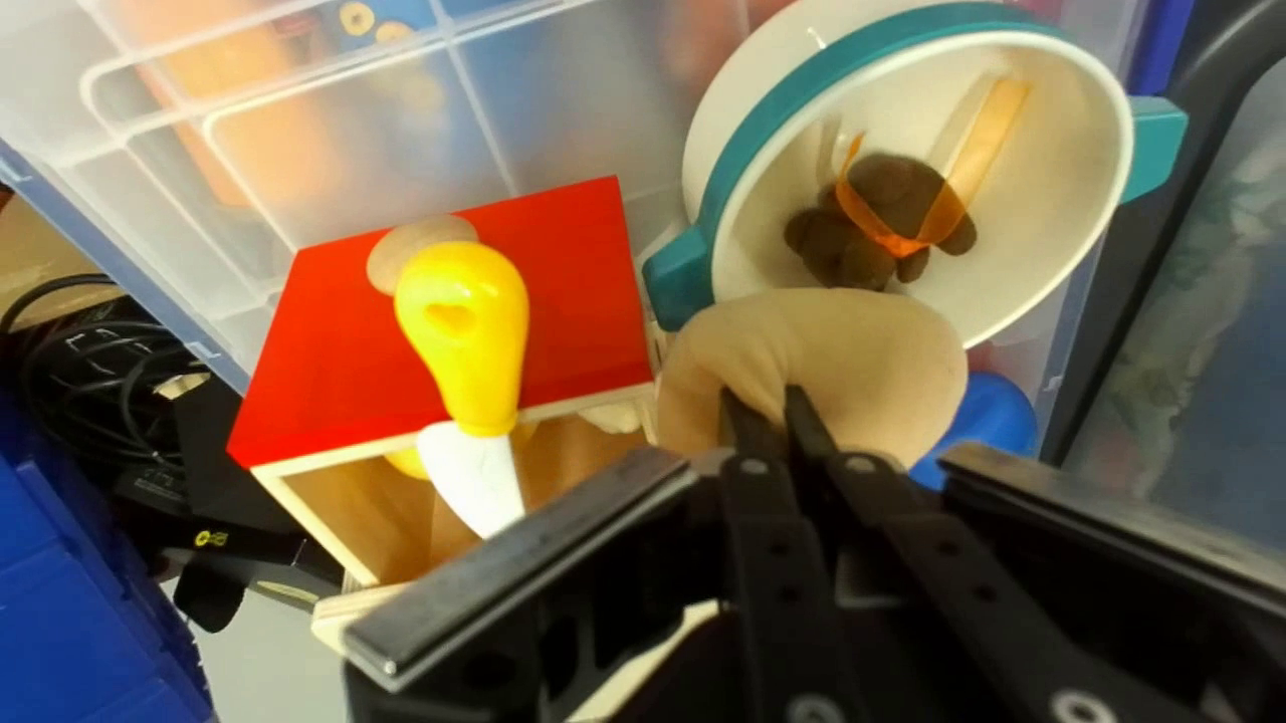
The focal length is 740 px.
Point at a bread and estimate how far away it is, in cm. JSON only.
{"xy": [864, 351], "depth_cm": 17.1}
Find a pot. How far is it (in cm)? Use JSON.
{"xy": [760, 151], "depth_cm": 19.1}
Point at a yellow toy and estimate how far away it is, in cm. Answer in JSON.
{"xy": [467, 341], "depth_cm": 15.3}
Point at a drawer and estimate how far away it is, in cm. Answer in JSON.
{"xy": [574, 300], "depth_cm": 20.8}
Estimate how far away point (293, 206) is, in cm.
25.2
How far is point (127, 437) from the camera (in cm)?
48.7
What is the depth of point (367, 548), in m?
0.246
